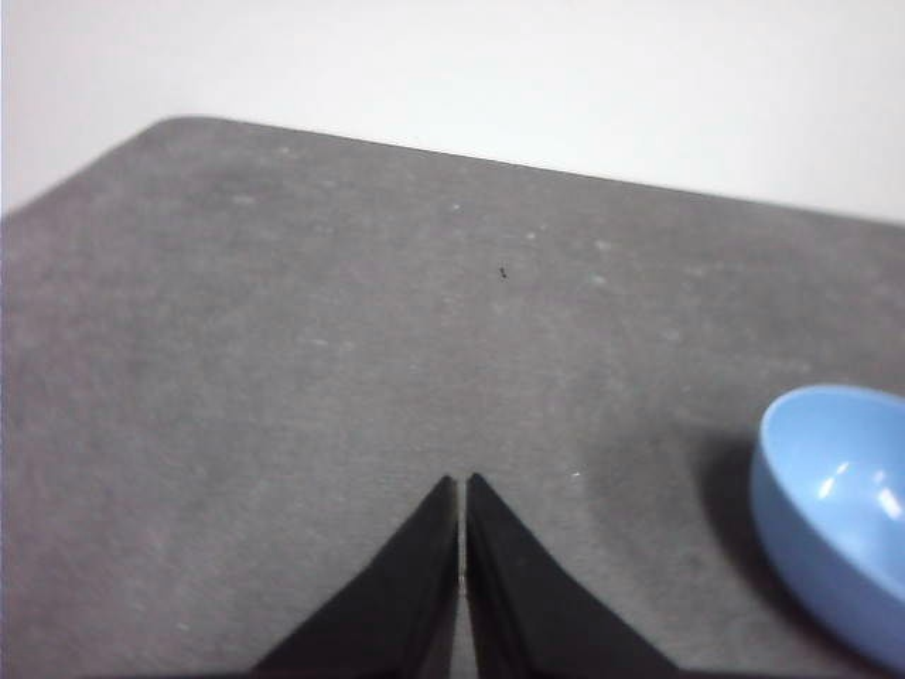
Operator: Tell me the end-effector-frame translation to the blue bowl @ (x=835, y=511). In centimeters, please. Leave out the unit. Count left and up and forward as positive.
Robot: -17, -11, 15
